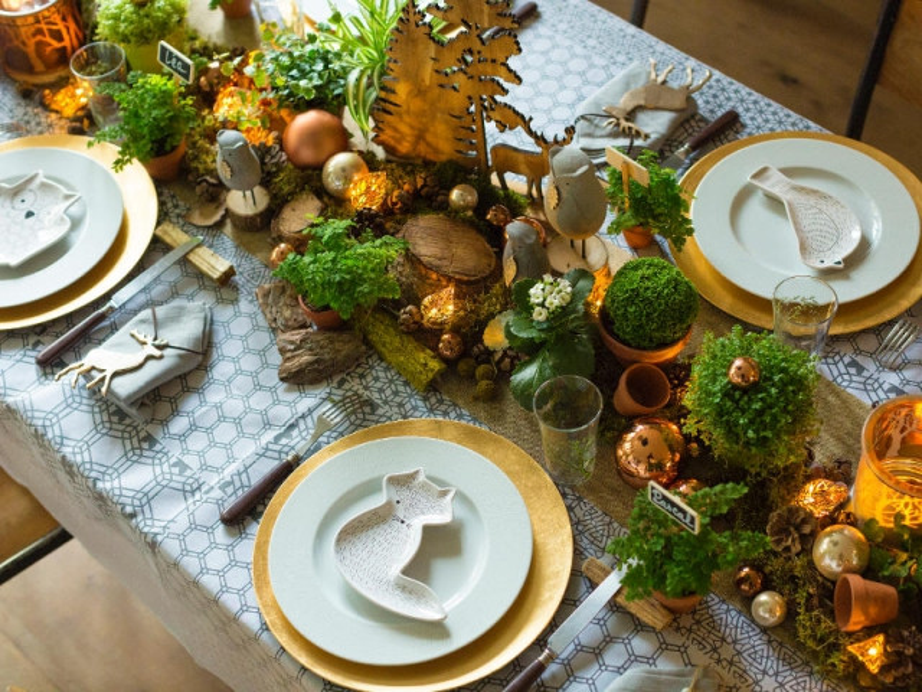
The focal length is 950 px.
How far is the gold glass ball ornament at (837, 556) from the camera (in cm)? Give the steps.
Opposite edges: (811, 552), (869, 552)
True span ≈ 6.9 cm
Apparent span = 869 - 811 = 58 px
Depth = focal length × true span / apparent span = 950 × 6.9 / 58 = 113.0 cm
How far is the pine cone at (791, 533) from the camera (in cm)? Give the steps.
Opposite edges: (765, 529), (817, 529)
True span ≈ 6.4 cm
Apparent span = 817 - 765 = 52 px
Depth = focal length × true span / apparent span = 950 × 6.4 / 52 = 116.9 cm
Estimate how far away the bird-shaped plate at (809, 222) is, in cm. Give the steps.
Opposite edges: (768, 165), (838, 269)
True span ≈ 19.0 cm
Apparent span = √((838 - 768)² + (269 - 165)²) = 125 px
Depth = focal length × true span / apparent span = 950 × 19.0 / 125 = 144.4 cm
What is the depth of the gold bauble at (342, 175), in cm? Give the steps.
Opposite edges: (358, 153), (326, 192)
True span ≈ 8.3 cm
Apparent span = √((358 - 326)² + (192 - 153)²) = 50 px
Depth = focal length × true span / apparent span = 950 × 8.3 / 50 = 157.7 cm
